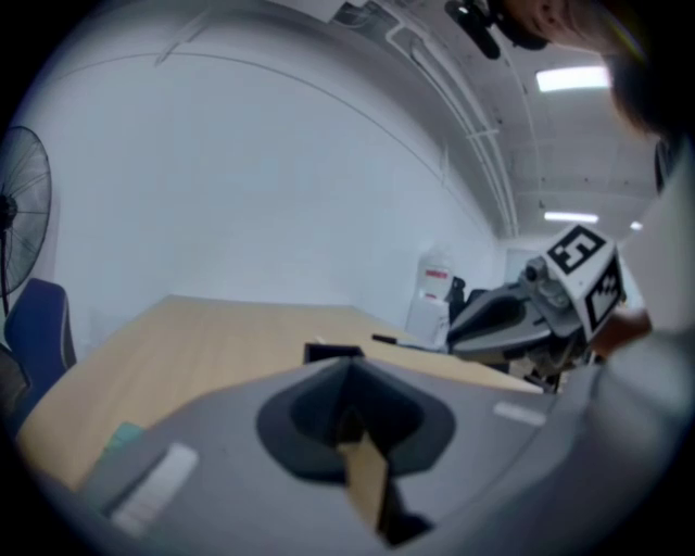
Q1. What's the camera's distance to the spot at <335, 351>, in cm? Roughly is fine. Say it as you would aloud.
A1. Twenty-four centimetres.

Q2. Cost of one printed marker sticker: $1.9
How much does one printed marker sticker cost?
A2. One printed marker sticker costs $1.9.

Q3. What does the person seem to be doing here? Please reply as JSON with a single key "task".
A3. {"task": "using hand-held grippers to handle items at a table"}

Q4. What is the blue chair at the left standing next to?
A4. The blue chair is next to the wooden table, with the black fan behind it.

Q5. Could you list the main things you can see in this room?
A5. Table, fan, blue chair, grippers, marker cube, ceiling lights, pipes, part of a person

